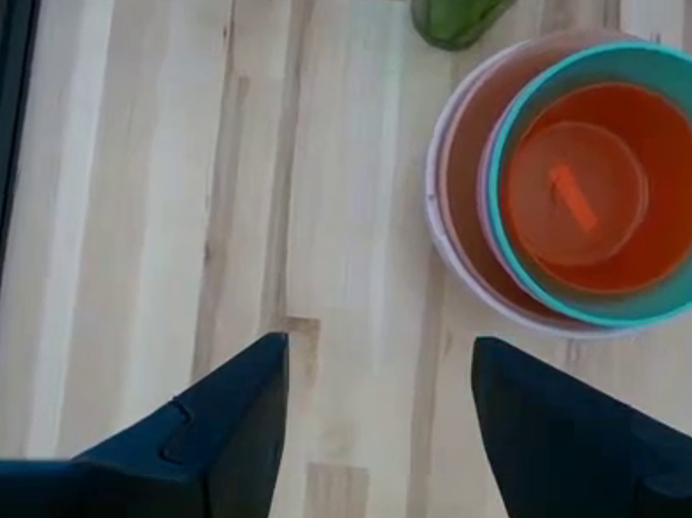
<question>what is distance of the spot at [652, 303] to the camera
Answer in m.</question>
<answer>Approx. 0.322 m</answer>
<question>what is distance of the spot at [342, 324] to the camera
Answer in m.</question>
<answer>Approx. 0.406 m</answer>
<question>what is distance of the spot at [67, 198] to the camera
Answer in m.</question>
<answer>Approx. 0.397 m</answer>
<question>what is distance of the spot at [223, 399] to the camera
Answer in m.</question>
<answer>Approx. 0.075 m</answer>
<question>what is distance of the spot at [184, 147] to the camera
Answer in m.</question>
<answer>Approx. 0.407 m</answer>
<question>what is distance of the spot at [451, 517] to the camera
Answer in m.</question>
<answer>Approx. 0.402 m</answer>
